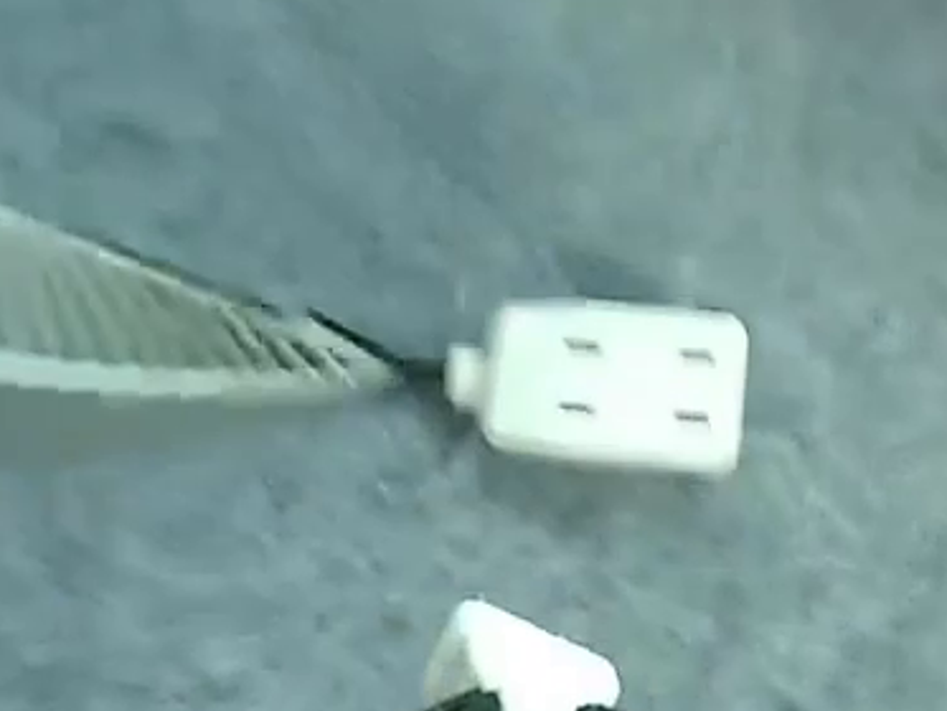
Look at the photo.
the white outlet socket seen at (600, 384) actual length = 5.7 centimeters
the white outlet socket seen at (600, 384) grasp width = 3.2 centimeters
